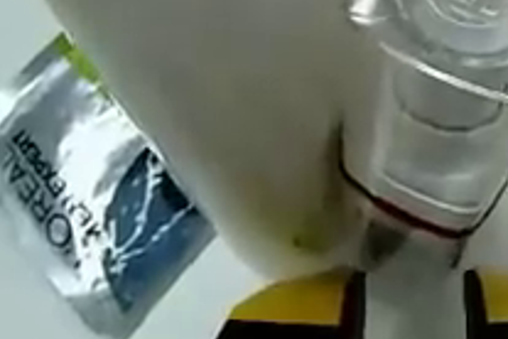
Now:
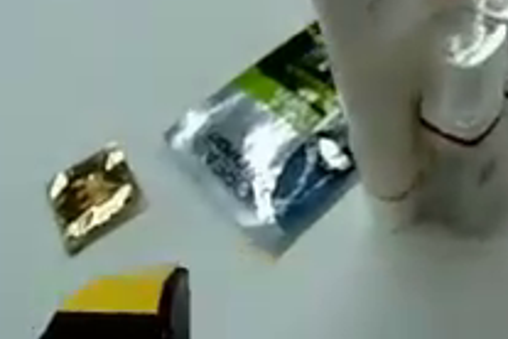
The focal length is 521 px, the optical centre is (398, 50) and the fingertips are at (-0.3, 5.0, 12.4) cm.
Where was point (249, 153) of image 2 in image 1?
[65, 167]
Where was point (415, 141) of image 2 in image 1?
[333, 196]
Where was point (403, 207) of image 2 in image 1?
[302, 264]
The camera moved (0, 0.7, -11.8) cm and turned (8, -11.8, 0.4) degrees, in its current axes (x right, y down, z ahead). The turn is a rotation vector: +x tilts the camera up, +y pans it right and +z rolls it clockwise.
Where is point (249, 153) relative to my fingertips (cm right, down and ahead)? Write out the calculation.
In image 1: (65, 167)
Lens distortion: too large to triangulate
Depth ≈ 29.5 cm
Right of the camera ≈ -8.8 cm
Down from the camera ≈ 6.1 cm
Offset = (right, down, depth) - fingertips = (-8.8, 6.1, 29.5) - (-0.3, 5.0, 12.4) = (-8.5, 1.1, 17.1) cm
Would closing now pinch that exact spot? no
